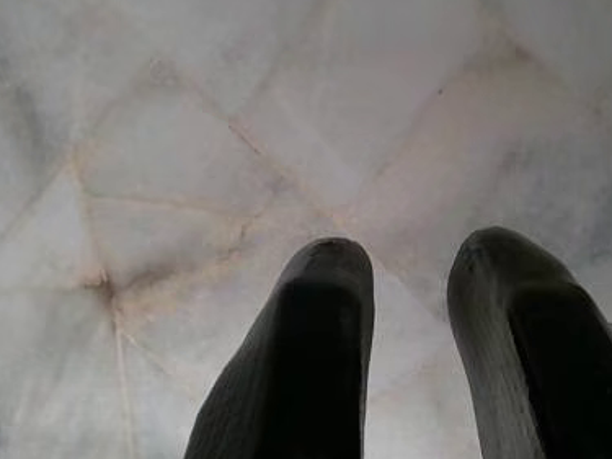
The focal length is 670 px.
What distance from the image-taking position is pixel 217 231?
69.0 centimetres

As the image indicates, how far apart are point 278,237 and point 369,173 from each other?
113 mm

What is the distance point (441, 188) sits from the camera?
0.643 meters

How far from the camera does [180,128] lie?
69.1 cm

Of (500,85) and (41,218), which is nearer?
(500,85)

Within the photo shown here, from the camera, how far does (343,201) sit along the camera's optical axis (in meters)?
0.663

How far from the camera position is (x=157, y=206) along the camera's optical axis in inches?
27.60

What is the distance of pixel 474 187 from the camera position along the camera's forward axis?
2.091 ft

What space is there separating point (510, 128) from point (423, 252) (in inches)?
5.80

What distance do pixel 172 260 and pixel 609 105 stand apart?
0.463 metres

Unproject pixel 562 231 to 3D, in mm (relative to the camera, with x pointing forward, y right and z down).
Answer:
(625, 248, 2)

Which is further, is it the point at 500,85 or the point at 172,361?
the point at 172,361

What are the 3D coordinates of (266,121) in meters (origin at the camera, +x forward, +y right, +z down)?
(0.673, -0.039, -0.109)

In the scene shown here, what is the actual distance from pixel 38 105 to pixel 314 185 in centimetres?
30.6

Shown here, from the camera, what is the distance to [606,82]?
0.609m

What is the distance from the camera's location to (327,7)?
65.3cm

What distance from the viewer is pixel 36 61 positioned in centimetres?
71.7

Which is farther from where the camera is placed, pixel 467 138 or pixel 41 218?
pixel 41 218

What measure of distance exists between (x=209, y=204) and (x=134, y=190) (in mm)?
82

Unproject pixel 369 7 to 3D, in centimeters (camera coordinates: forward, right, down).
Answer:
(64.5, 6.2, -21.9)

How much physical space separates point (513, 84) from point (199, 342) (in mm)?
409
